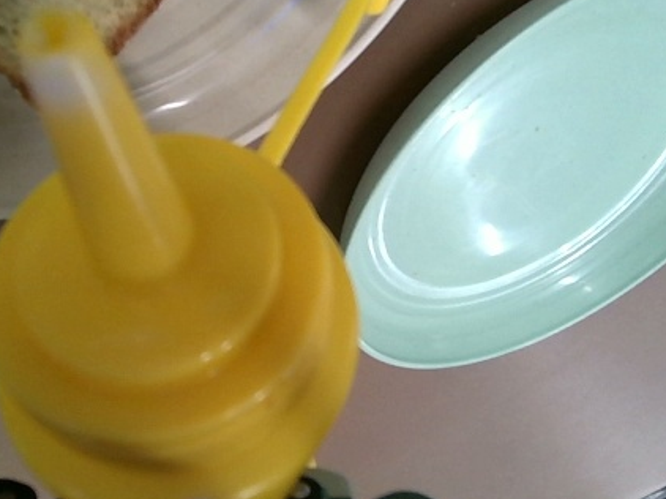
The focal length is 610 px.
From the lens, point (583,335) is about 43 centimetres away.
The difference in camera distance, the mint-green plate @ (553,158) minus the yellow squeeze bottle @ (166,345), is 16 centimetres.
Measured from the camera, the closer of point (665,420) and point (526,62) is point (526,62).
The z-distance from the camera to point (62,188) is 10 centimetres.
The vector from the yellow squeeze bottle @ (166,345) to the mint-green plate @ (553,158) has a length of 21 centimetres.
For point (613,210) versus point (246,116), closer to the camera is point (246,116).
